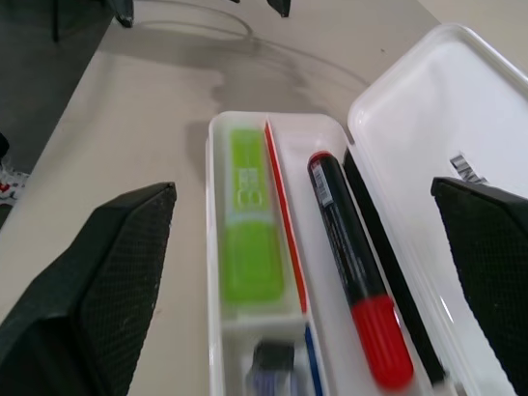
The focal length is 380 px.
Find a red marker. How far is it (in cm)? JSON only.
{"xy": [388, 357], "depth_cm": 15.4}
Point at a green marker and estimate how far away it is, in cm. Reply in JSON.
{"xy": [253, 280], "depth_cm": 17.4}
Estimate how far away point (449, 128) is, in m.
0.193
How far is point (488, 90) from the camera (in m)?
0.175
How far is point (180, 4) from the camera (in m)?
0.397
